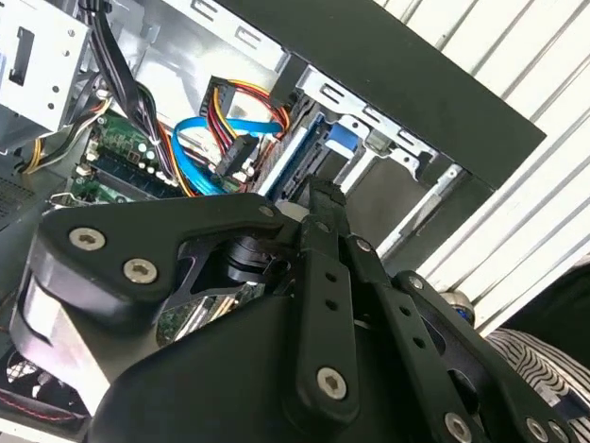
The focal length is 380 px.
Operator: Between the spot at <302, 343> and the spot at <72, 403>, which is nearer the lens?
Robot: The spot at <302, 343>
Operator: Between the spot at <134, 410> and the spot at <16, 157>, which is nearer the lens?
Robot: The spot at <134, 410>
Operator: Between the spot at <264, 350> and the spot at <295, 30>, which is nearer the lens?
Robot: The spot at <264, 350>
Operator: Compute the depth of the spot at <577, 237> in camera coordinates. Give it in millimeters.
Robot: 420 millimeters
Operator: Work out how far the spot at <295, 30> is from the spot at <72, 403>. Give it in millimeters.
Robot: 378 millimeters
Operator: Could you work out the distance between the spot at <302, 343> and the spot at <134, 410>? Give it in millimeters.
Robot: 29 millimeters
